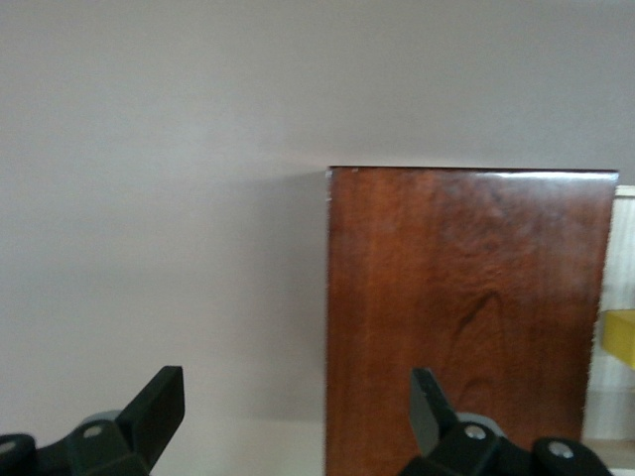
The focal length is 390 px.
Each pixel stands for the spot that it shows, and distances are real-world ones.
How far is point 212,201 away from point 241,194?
4.6 centimetres

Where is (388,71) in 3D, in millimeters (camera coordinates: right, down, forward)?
(95, -238, 534)

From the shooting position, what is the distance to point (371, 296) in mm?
371

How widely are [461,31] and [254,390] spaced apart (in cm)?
62.0

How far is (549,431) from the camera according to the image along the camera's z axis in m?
0.382

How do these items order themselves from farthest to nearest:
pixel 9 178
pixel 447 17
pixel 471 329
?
pixel 9 178 > pixel 447 17 > pixel 471 329

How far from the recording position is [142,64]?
55.6 centimetres

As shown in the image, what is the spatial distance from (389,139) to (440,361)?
0.316m

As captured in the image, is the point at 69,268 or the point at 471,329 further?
the point at 69,268

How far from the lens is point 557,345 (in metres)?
0.367

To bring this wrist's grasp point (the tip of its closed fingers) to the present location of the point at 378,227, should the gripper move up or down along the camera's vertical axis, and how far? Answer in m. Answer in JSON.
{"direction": "up", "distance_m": 0.076}

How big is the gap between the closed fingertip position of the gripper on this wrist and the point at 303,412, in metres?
0.514

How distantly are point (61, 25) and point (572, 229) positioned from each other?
0.710 m

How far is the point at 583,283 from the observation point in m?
0.355

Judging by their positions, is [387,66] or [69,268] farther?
[69,268]

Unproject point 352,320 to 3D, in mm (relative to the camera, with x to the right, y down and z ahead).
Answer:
(31, 77, 376)

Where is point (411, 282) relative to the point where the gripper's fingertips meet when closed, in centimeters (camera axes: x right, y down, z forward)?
(9.6, -2.4, 20.2)

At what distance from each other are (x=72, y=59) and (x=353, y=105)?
0.419 metres

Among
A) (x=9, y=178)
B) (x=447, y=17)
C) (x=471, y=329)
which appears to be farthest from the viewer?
(x=9, y=178)

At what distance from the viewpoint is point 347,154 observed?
557 millimetres

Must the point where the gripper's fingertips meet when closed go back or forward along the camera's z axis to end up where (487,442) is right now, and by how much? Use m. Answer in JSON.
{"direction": "back", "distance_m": 0.058}

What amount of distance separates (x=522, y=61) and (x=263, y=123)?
368 millimetres

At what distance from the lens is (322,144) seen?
0.557 metres

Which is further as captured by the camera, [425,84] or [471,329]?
[425,84]

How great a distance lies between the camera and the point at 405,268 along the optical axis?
0.364 meters

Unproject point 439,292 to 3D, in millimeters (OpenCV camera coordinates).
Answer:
(113, 47, 366)

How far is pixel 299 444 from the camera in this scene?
0.640 meters
